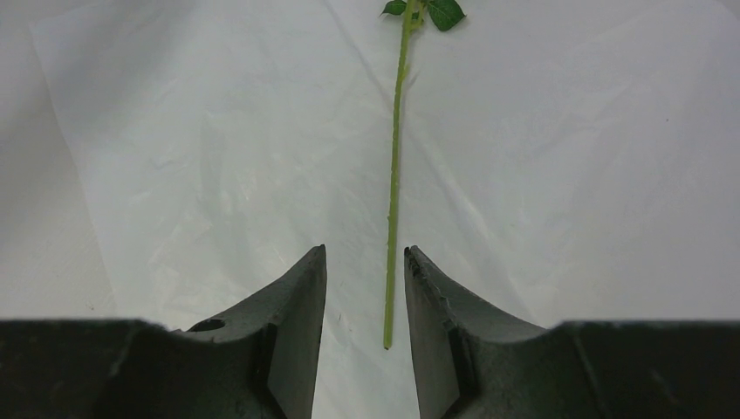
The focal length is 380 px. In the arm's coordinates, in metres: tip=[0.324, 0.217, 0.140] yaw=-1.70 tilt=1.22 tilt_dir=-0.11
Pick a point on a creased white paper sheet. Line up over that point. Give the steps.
Creased white paper sheet: pixel (222, 95)
Going straight down, the gripper lands at: (372, 291)
Gap right in the image ≈ -0.128 m
Gap up in the image ≈ 0.164 m
Image right, in the arm's axes = (cos(yaw), sin(yaw)) = (cos(-1.70), sin(-1.70)) = (-0.129, -0.992)
Image up, in the arm's axes = (-sin(yaw), cos(yaw)) = (0.992, -0.129)
Move = gap right * image right + gap up * image up = -0.128 * (-0.129, -0.992) + 0.164 * (0.992, -0.129) = (0.179, 0.106) m
Goal = tip + move = (0.324, 0.217) + (0.179, 0.106) = (0.503, 0.323) m
Distance to move = sqrt(0.179^2 + 0.106^2) = 0.208 m
Lined up before the move (within 0.02 m)? 0.208 >= 0.02, so no
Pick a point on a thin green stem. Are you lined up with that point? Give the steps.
Thin green stem: pixel (404, 37)
Going straight down, the gripper lands at: (372, 291)
Gap right in the image ≈ 0.028 m
Gap up in the image ≈ 0.215 m
Image right, in the arm's axes = (cos(yaw), sin(yaw)) = (cos(-1.70), sin(-1.70)) = (-0.129, -0.992)
Image up, in the arm's axes = (-sin(yaw), cos(yaw)) = (0.992, -0.129)
Move = gap right * image right + gap up * image up = 0.028 * (-0.129, -0.992) + 0.215 * (0.992, -0.129) = (0.210, -0.056) m
Goal = tip + move = (0.324, 0.217) + (0.210, -0.056) = (0.534, 0.161) m
Distance to move = sqrt(0.210^2 + (-0.056)^2) = 0.217 m
Lined up (within 0.02 m)? 0.217 >= 0.02, so no
